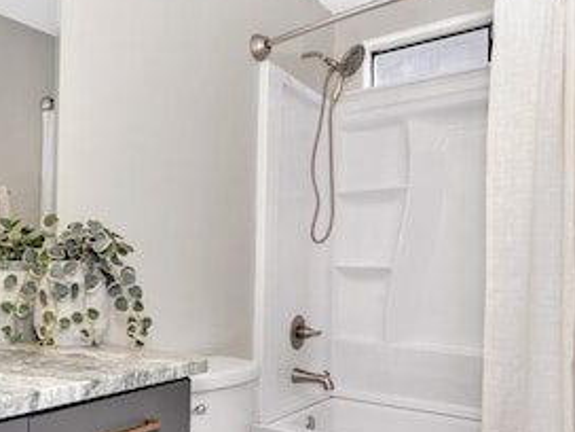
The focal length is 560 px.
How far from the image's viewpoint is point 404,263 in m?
2.77

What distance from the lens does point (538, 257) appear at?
6.41ft

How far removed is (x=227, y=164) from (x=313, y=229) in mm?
782

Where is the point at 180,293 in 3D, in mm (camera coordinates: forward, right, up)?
(1890, -379, -271)

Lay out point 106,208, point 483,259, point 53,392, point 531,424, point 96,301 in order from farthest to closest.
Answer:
point 483,259, point 531,424, point 106,208, point 96,301, point 53,392

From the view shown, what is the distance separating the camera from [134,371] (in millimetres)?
962

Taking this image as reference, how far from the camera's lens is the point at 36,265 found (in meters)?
1.28

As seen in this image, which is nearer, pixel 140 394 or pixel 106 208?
pixel 140 394

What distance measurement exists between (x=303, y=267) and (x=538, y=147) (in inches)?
43.7

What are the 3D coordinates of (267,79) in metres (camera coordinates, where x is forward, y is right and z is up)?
(2.41, -0.11, 0.54)

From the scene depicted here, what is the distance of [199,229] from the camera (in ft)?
6.61

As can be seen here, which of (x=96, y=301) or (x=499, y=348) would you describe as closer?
(x=96, y=301)

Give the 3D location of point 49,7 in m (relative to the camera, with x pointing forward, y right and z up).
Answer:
(1.46, -0.63, 0.54)

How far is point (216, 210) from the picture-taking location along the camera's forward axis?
211 cm

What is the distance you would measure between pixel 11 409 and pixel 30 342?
632 mm

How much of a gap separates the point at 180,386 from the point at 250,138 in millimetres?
1416

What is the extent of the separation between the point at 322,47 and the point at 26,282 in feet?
6.88

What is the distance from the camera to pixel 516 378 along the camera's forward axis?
75.6 inches

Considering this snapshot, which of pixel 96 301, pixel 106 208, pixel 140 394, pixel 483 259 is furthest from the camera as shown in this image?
pixel 483 259

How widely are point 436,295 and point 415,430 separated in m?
0.63

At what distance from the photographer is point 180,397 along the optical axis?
1088 mm

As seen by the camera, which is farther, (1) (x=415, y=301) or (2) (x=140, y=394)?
(1) (x=415, y=301)

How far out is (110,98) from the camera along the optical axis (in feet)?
5.39
